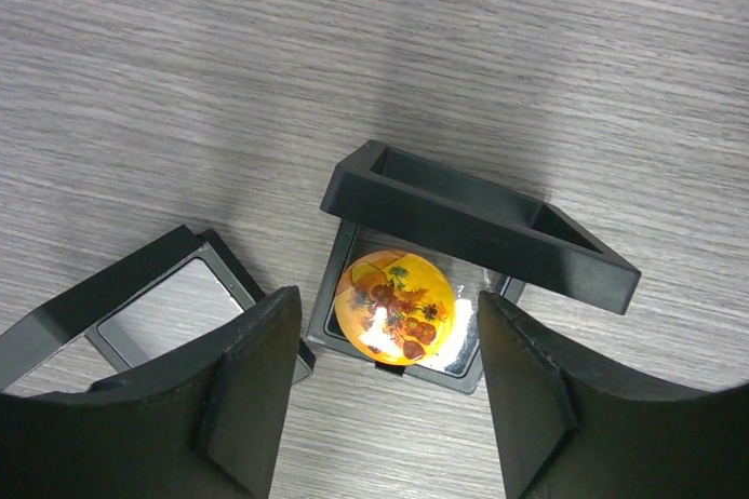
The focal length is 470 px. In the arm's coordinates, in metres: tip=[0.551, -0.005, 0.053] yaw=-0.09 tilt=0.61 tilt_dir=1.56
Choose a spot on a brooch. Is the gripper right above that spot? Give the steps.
Brooch: at (396, 321)
Where the gripper would land: (387, 287)
Error right in the image ≈ 0.003 m
Error up in the image ≈ -0.012 m
Image right, in the arm's axes = (cos(yaw), sin(yaw)) = (cos(-0.09), sin(-0.09)) = (0.996, -0.090)
Image up, in the arm's axes = (-sin(yaw), cos(yaw)) = (0.090, 0.996)
Move = error right · image right + error up · image up = 0.003 · (0.996, -0.090) + (-0.012) · (0.090, 0.996) = (0.002, -0.012) m
Target = tip + move = (0.551, -0.005) + (0.002, -0.012) = (0.553, -0.017) m
Length of the move = √(0.002² + (-0.012)²) = 0.012 m
Lined up (within 0.02 m)? 0.012 < 0.02, so yes
